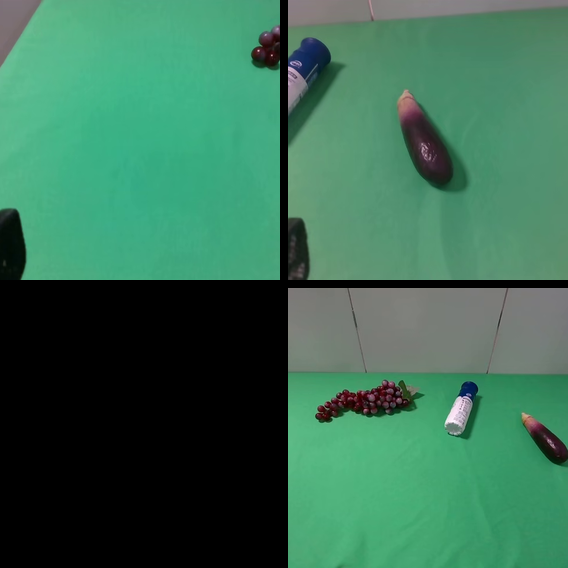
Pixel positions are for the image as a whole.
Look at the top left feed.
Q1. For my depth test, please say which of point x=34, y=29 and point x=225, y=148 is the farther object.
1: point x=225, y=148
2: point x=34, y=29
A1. 2

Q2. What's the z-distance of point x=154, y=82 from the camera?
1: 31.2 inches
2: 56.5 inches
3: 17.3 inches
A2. 3

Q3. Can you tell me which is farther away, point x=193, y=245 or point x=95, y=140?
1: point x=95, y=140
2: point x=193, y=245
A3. 1

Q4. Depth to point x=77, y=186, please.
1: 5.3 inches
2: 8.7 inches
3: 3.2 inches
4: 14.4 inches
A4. 4

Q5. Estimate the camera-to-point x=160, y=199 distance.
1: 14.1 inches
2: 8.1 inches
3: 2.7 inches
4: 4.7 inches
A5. 1

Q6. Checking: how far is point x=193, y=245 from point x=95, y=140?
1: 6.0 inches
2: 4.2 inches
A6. 1

